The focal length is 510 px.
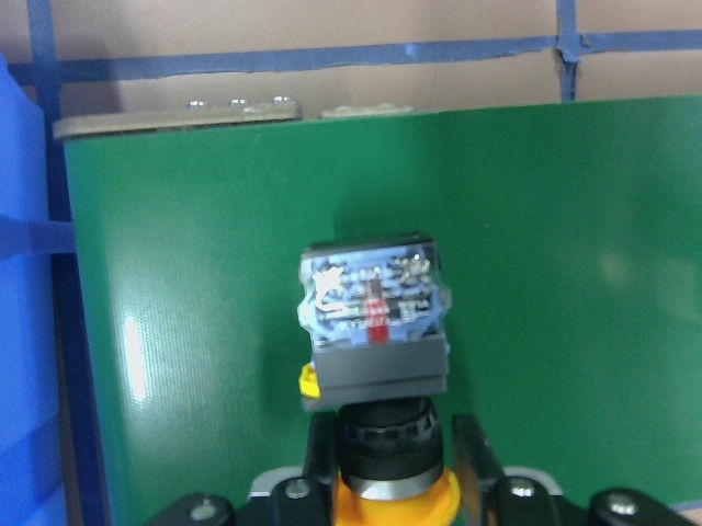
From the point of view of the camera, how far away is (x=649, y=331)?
0.19m

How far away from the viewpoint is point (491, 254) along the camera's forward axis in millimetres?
180

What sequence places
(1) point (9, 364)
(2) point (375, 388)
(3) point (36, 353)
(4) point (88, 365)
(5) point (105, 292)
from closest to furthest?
(2) point (375, 388) → (5) point (105, 292) → (1) point (9, 364) → (3) point (36, 353) → (4) point (88, 365)

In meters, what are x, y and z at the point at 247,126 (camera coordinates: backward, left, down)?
(-0.168, 0.035, -0.046)

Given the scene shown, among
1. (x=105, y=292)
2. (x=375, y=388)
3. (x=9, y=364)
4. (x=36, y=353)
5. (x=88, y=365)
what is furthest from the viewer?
(x=88, y=365)

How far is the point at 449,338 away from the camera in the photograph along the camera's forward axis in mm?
178

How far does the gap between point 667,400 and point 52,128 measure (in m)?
0.28

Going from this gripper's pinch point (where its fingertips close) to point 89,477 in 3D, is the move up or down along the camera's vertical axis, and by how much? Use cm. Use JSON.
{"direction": "down", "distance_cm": 4.1}

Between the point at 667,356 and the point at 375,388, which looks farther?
the point at 667,356

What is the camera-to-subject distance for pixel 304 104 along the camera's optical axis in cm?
24.1

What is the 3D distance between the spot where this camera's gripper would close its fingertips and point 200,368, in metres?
0.07

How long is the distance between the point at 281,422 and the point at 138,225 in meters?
0.08

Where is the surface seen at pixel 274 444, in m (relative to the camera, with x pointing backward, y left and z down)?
(-0.172, 0.027, 0.061)

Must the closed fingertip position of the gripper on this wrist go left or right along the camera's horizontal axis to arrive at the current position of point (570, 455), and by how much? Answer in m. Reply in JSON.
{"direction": "right", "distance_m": 0.066}

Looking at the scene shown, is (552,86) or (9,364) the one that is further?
(552,86)

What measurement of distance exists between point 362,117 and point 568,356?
0.369ft

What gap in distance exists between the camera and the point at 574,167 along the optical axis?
0.599 ft

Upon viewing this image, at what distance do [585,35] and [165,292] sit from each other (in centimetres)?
23.3

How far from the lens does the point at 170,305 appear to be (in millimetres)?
169

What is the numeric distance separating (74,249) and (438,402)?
0.17 metres

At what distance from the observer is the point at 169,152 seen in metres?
0.17

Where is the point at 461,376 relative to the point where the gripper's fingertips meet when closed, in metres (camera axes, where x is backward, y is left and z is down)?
(-0.018, -0.025, -0.018)

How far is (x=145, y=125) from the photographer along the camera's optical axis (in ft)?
0.54

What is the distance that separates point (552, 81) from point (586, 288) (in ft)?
0.40

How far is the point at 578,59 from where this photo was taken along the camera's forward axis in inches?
9.97

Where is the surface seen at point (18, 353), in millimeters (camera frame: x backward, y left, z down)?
(-193, 128, 34)

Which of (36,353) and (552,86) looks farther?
(552,86)
